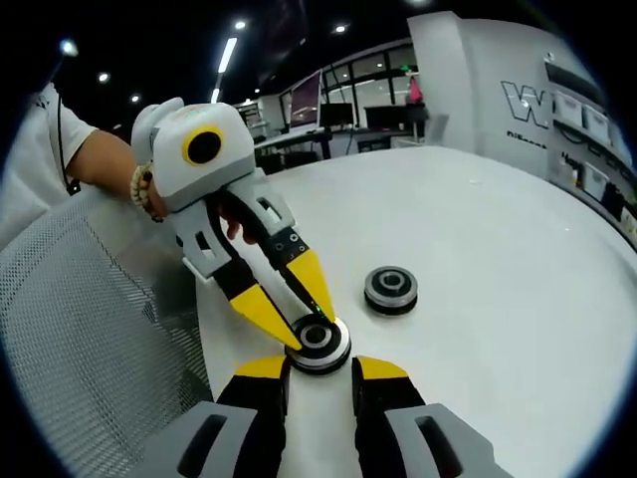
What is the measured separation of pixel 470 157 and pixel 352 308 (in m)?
0.84

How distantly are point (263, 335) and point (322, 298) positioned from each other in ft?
0.21

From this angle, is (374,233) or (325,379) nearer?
(325,379)

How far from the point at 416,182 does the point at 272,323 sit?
402mm

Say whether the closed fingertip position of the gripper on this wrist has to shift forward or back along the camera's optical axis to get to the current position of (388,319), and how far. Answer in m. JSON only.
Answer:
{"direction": "forward", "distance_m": 0.025}

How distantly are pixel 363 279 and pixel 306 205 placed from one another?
20.3 cm

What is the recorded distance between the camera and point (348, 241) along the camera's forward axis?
245mm

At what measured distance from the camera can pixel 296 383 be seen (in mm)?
118

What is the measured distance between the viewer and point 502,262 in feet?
0.56

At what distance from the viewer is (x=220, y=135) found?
97 millimetres

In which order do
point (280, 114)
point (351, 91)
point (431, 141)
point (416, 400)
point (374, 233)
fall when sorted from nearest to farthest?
point (416, 400), point (374, 233), point (431, 141), point (351, 91), point (280, 114)

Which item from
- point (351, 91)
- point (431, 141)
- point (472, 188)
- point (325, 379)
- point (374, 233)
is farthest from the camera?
point (351, 91)

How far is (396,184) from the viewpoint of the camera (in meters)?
0.39

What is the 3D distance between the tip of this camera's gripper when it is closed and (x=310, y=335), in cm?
1.4

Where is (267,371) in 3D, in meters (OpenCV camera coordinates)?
(-0.026, 0.057, 0.087)

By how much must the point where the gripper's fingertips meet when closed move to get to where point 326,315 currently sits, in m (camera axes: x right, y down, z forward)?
(-0.001, -0.022, 0.004)

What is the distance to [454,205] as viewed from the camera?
291 mm

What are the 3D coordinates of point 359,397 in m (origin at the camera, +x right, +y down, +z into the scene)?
(0.017, 0.065, 0.076)

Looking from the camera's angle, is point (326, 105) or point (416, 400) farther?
point (326, 105)

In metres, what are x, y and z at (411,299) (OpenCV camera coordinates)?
(0.066, 0.035, 0.143)

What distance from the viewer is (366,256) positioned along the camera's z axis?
0.22 metres

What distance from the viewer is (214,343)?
149 millimetres

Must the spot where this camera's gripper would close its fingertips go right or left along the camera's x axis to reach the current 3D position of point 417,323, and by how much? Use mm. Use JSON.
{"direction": "right", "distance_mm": 69}

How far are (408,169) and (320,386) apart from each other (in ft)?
1.71

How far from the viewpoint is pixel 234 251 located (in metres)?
0.13

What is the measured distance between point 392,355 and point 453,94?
2.30 m

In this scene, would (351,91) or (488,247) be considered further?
(351,91)
